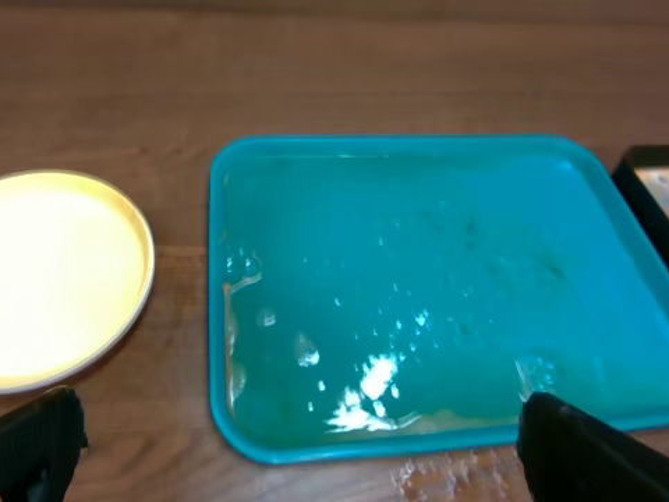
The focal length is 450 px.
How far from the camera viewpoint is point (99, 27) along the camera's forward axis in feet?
1.769

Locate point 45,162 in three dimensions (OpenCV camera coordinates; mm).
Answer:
(-279, -86, 415)

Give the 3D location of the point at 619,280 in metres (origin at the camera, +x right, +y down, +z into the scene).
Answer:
(0.263, 0.028, 0.437)

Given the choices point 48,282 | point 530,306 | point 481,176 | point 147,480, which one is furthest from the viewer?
point 481,176

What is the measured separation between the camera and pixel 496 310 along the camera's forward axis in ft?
1.307

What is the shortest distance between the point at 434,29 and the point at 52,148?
0.508m

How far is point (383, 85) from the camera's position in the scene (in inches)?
21.73

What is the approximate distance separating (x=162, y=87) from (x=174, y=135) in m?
0.080

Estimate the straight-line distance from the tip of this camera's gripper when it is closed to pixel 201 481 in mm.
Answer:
244

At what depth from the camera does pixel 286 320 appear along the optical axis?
1.187ft

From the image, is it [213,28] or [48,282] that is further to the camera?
[213,28]

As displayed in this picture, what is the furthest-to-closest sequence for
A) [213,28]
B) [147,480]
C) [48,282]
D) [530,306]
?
[213,28], [530,306], [48,282], [147,480]

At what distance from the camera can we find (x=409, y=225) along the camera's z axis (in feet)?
1.422

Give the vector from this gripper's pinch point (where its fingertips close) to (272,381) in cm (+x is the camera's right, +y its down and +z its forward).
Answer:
(-3.8, 6.3, 23.8)

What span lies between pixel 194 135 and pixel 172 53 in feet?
0.474

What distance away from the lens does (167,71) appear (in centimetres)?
51.2

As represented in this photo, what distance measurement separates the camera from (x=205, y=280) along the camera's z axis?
373mm

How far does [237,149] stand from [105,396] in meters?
0.251

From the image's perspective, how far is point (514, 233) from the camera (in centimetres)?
44.8

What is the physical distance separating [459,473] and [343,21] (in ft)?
1.830

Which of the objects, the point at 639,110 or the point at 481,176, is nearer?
the point at 481,176

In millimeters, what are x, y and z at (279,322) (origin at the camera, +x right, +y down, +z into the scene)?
(-45, 57, 359)

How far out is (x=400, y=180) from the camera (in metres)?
0.464

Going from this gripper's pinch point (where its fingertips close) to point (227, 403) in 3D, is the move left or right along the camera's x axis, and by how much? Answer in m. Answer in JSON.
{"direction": "left", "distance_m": 0.068}

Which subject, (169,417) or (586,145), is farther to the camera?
(586,145)

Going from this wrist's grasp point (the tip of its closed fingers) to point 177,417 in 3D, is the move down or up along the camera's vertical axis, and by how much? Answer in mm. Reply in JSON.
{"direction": "down", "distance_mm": 84}

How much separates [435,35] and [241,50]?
0.875ft
